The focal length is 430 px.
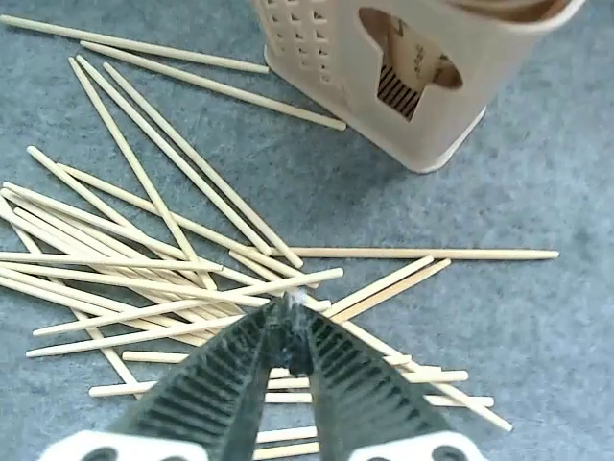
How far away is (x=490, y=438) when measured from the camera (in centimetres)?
25.3

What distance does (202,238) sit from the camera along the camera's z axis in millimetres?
278

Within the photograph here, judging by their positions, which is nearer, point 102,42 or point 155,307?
point 155,307

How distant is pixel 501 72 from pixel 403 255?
134mm

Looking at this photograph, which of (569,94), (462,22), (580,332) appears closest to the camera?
(462,22)

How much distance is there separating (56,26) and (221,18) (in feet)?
0.379

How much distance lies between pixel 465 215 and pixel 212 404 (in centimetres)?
22.1

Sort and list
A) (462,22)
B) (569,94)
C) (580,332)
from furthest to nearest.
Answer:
1. (569,94)
2. (580,332)
3. (462,22)

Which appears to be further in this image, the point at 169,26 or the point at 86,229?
the point at 169,26

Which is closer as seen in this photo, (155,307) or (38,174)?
(155,307)

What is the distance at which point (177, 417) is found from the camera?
0.083 m

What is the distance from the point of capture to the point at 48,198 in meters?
0.276

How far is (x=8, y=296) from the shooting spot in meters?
0.280

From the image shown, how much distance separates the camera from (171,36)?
302mm

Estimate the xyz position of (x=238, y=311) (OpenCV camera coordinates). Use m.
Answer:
(-0.049, 0.049, 0.264)

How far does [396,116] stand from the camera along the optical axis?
23.0 centimetres

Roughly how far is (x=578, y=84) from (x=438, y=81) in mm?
161

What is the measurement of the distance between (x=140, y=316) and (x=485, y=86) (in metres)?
0.226

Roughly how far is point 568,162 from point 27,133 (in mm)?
357

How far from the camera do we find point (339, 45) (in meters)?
0.202

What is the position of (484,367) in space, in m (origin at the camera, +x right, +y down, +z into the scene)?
(0.099, 0.081, 0.258)

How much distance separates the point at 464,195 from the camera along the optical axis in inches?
10.77

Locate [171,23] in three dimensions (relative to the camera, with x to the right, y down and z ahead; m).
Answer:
(-0.103, -0.145, 0.303)
